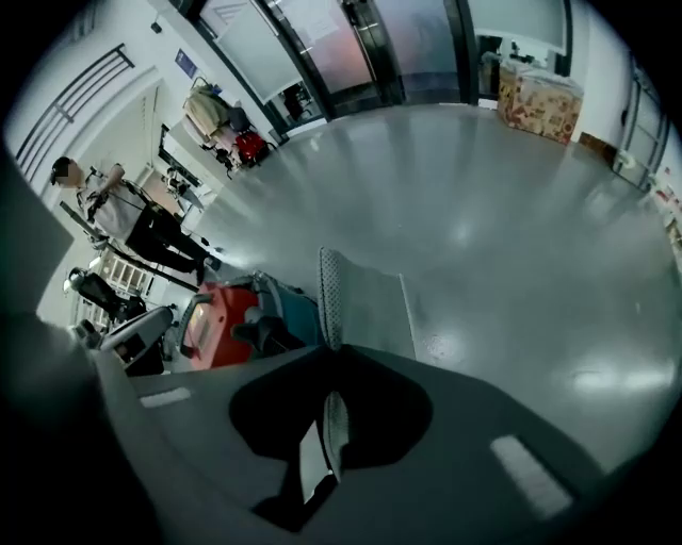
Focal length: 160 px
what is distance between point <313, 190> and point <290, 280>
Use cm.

61.9 cm

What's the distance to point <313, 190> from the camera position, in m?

0.983 m

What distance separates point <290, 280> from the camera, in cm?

73.3 cm

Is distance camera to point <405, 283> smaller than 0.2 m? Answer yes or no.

no

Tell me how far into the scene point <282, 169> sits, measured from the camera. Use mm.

1398 mm

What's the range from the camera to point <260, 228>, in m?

1.064 m

